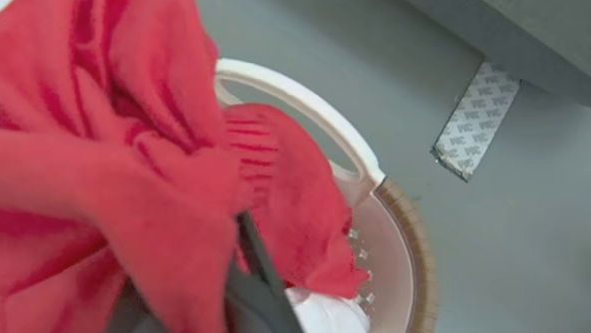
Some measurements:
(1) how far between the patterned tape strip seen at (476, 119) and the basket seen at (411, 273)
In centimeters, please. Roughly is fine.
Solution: Estimated: 27 cm.
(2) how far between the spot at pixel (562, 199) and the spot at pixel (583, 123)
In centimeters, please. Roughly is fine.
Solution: Estimated: 9 cm.
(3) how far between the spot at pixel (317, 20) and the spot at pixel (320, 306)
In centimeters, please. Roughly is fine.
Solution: Estimated: 33 cm.
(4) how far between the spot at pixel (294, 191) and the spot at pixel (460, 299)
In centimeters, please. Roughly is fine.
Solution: Estimated: 26 cm.
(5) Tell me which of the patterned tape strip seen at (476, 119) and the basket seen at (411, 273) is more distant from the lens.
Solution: The patterned tape strip sits farther back.
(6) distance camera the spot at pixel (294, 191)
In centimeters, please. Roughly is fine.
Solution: It's roughly 24 cm from the lens.
